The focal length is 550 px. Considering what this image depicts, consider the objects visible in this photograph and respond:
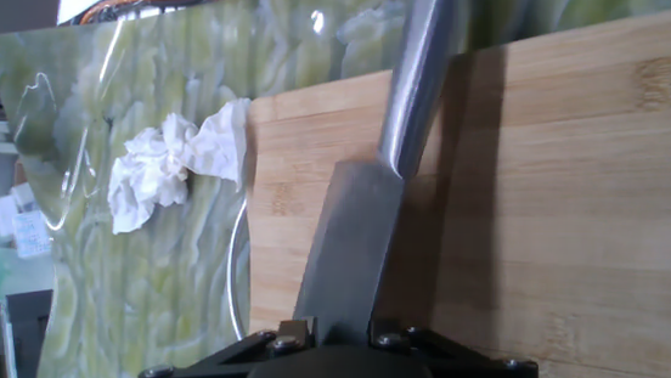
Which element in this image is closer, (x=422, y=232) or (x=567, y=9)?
(x=567, y=9)

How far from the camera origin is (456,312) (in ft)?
0.86

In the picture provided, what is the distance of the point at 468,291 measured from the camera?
258 millimetres

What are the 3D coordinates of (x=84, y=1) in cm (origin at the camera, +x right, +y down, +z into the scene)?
(-24.9, -18.6, 54.9)

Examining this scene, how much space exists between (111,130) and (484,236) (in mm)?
394

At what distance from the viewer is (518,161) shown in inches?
9.52

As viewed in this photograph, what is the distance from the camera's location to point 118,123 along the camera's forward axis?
512mm

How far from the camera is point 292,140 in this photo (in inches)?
13.27

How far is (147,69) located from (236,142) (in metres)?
0.17

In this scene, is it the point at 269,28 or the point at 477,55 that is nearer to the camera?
the point at 477,55

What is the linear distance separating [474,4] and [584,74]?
0.250ft

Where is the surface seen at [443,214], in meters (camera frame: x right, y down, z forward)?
(0.052, 0.012, 0.267)

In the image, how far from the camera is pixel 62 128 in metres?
0.54

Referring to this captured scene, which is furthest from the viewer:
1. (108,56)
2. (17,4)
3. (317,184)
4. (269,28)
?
(17,4)

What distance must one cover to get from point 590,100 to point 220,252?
280mm

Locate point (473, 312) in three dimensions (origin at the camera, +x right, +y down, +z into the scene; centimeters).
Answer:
(6.4, 5.8, 25.6)

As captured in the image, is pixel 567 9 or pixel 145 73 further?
pixel 145 73

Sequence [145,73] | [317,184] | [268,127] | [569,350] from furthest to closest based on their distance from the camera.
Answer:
[145,73] → [268,127] → [317,184] → [569,350]

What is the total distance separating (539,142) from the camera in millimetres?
236

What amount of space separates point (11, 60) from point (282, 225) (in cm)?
34.3

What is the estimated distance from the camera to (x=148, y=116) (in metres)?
0.48

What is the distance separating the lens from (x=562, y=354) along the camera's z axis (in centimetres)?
23.0

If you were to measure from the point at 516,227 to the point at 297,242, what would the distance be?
138 mm
